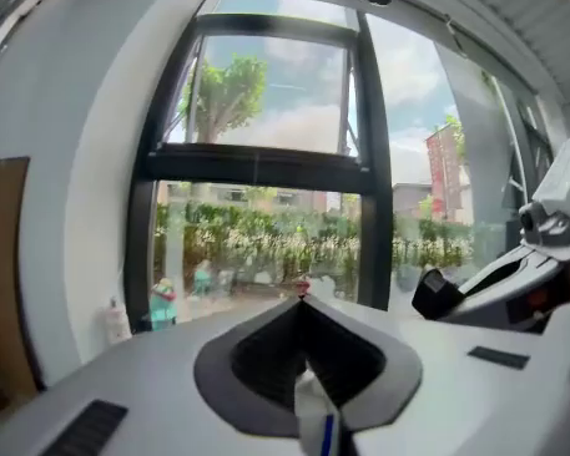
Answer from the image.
<question>Estimate the camera's range to point 280,47. Report lengths in metres.</question>
<answer>0.701</answer>
<question>In this picture, how far from the camera is point 291,221, in metres?</question>
<answer>0.832</answer>
<question>Which is closest to the camera between point 177,238 and point 348,148?</question>
<answer>point 348,148</answer>
<question>Point 408,57 — depth, in metres?</question>
<answer>0.676</answer>
<question>Estimate the camera's range to point 439,165. Report lengths in metres.</question>
<answer>0.777</answer>
<question>Depth estimate for point 232,47, please. Report lengths in metres.</question>
<answer>0.691</answer>
